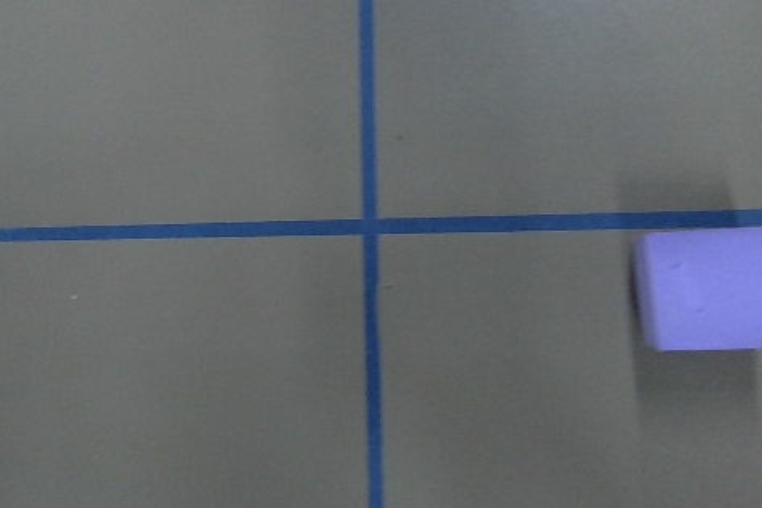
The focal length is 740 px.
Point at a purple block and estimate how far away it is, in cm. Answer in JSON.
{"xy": [709, 284], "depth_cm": 37.2}
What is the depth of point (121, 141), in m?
0.52
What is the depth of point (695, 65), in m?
0.44
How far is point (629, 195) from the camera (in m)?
0.44
